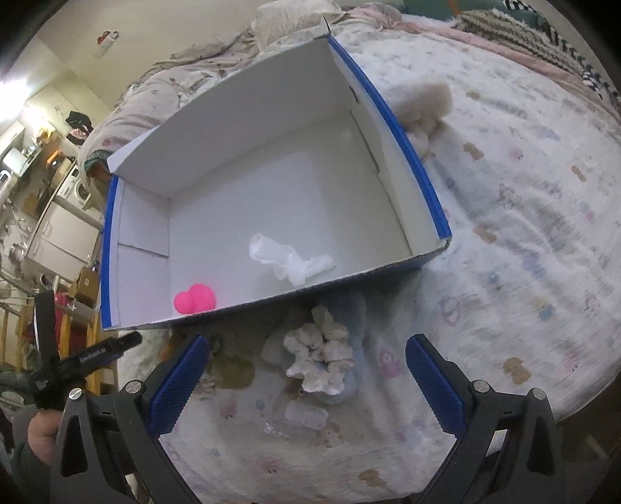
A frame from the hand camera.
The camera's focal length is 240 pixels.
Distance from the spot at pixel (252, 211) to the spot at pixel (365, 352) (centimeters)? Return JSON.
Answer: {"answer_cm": 21}
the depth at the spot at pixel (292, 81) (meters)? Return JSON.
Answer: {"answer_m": 0.20}
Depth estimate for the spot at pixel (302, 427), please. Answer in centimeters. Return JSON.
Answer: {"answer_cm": 19}
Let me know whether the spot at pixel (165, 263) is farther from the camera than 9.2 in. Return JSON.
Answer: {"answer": true}
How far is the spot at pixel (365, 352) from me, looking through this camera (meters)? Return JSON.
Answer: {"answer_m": 0.20}
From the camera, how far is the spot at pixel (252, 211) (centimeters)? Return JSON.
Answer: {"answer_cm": 28}
